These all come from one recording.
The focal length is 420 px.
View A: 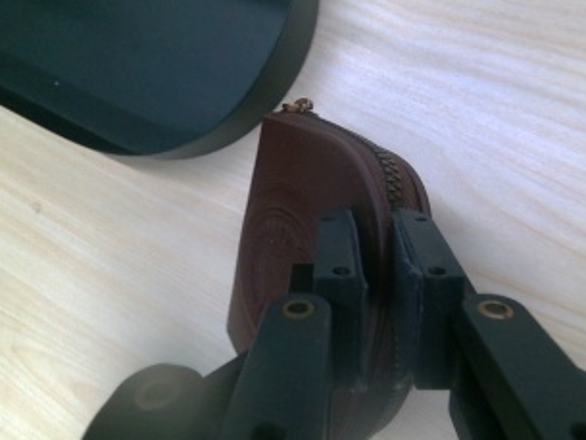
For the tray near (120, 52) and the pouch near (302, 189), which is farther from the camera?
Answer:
The farther one is the tray.
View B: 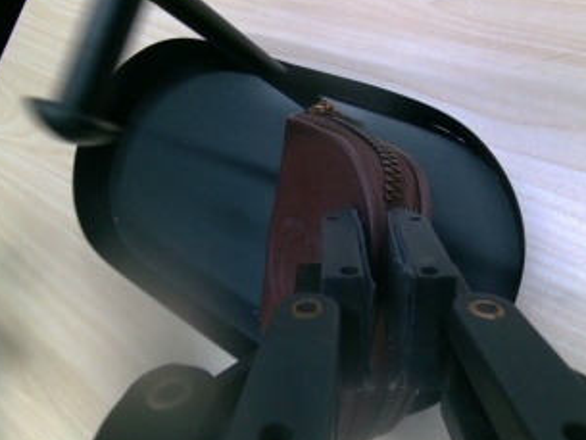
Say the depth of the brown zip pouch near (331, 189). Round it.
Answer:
It's 15 centimeters away.
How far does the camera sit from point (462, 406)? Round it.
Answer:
About 7 centimeters.
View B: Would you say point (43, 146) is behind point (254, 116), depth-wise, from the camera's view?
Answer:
yes
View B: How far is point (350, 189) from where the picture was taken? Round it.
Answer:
Close to 14 centimeters.
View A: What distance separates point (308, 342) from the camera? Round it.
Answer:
About 6 centimeters.
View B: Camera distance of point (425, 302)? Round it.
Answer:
8 centimeters, roughly.
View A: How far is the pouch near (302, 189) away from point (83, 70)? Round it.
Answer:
Looks like 14 centimeters.
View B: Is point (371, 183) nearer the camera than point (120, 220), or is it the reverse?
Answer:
Point (371, 183), by the look of it.
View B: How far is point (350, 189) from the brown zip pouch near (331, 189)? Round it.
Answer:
1 centimeter
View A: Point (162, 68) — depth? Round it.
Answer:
The depth is 21 centimeters.
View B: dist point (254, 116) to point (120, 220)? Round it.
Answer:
My estimate is 13 centimeters.
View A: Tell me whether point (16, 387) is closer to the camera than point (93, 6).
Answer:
no
